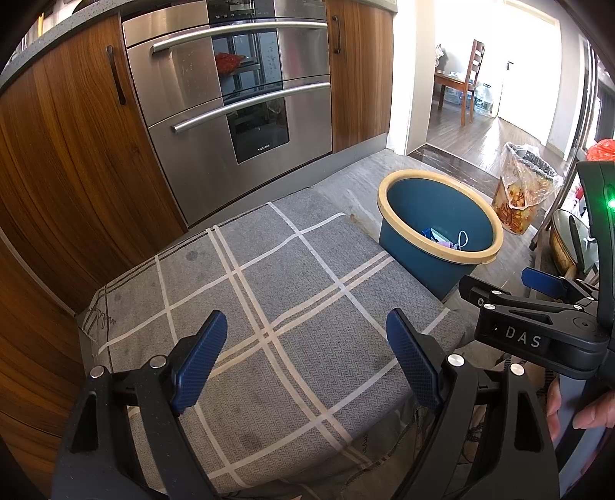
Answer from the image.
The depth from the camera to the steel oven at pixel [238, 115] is 21.0in.
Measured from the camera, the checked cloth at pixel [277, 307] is 12.2in away.
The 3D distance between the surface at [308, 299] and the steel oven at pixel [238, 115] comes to 20.1in.
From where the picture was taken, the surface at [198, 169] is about 21.6in away.
